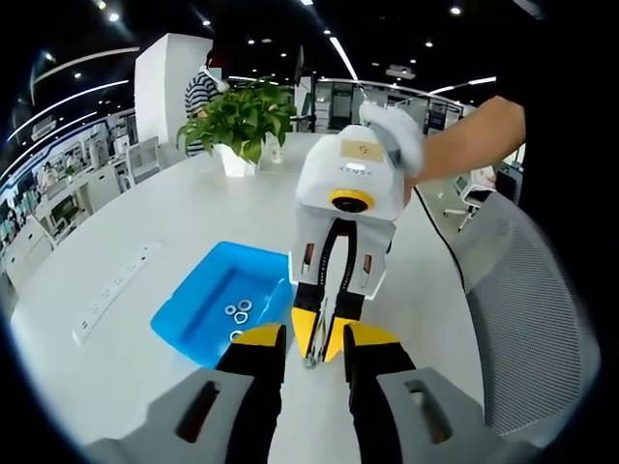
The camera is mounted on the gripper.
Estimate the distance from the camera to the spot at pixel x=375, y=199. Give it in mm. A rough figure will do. 115
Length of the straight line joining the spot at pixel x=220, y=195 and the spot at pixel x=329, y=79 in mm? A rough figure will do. 6251
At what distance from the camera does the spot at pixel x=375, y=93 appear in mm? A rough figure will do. 4746
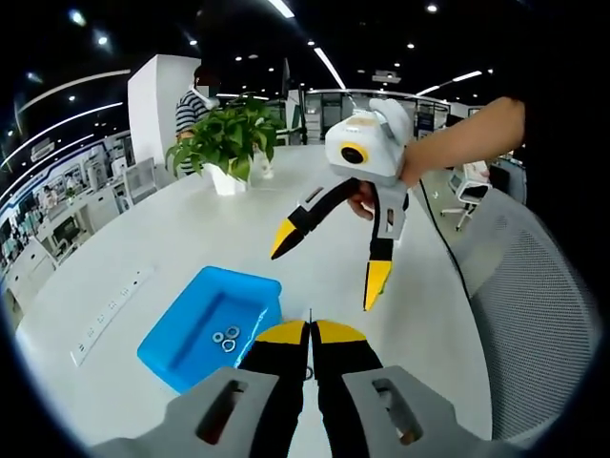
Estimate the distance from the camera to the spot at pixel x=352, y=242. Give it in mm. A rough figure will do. 384
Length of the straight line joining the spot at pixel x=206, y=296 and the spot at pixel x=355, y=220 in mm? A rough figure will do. 349
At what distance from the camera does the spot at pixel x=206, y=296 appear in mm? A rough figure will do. 250
